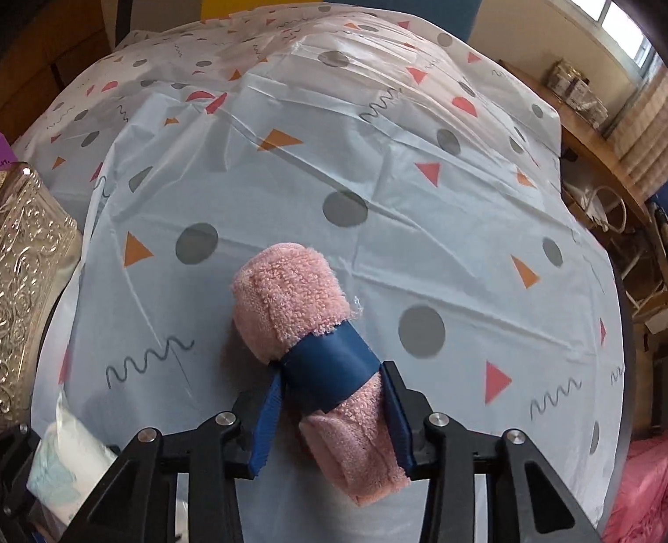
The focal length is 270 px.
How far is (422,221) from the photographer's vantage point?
0.185 meters

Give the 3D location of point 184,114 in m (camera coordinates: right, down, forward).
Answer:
(-0.153, -0.168, 0.214)

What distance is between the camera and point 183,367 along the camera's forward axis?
0.126 metres

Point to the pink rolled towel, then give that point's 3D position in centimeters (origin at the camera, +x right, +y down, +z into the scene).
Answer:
[320, 367], at (-0.5, 3.5, 9.4)

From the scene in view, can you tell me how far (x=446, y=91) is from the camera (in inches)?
9.40

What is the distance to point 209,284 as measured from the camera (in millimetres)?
150

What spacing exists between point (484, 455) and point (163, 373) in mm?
157

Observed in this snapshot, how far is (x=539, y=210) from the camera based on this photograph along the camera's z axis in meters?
0.218

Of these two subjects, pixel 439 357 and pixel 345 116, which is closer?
pixel 439 357

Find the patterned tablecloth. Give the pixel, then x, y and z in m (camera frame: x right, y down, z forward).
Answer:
[381, 165], at (0.038, -0.085, 0.201)

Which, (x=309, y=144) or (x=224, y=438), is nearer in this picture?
(x=224, y=438)

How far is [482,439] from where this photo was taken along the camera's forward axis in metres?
0.063

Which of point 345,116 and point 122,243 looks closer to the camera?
point 122,243

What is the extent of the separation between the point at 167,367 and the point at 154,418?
0.105ft

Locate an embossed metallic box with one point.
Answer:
(17, 279)

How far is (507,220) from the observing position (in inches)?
7.96

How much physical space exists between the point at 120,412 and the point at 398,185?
247 millimetres

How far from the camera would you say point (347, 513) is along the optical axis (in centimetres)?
10.0

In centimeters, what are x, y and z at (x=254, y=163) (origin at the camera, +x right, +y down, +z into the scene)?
(-6.0, -8.5, 19.0)

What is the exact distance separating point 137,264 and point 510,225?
0.297m
